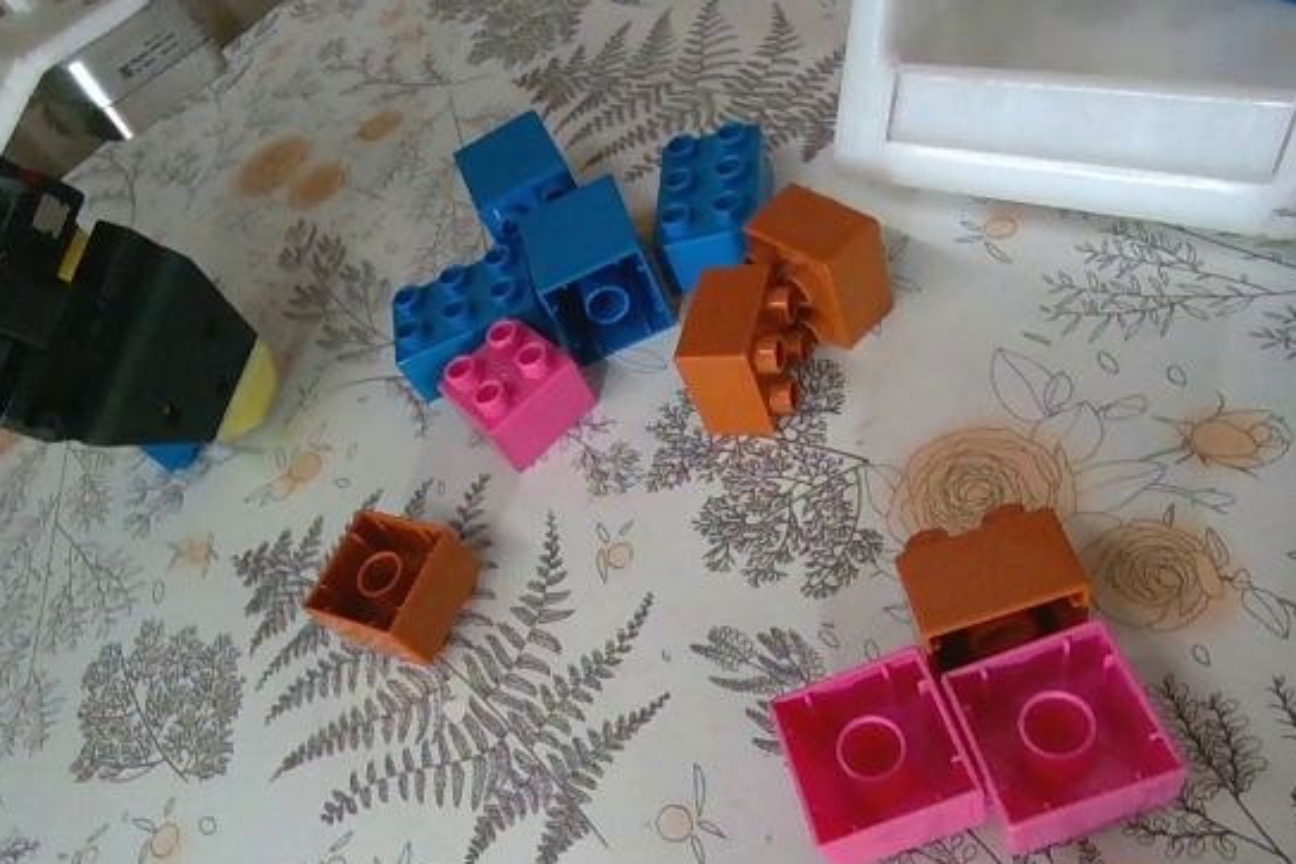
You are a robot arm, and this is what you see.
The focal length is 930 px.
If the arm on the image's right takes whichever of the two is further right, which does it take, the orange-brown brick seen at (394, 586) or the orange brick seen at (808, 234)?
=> The orange brick
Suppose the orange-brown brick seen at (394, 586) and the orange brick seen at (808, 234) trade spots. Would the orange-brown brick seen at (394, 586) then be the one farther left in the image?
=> No
